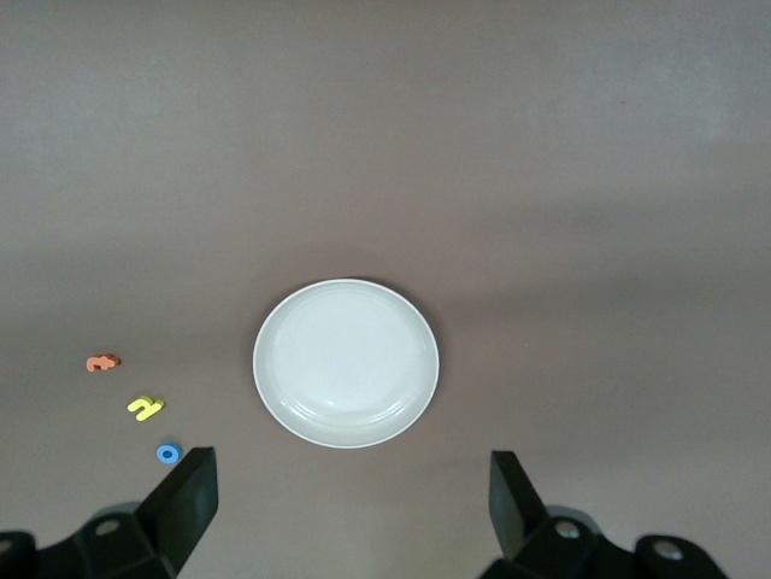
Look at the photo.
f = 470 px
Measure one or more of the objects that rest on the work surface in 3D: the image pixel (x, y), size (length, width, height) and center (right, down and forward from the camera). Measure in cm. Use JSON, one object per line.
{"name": "white plate", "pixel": [343, 363], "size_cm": [19.4, 19.1, 1.7], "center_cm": [-4.1, 8.3, 51.1]}

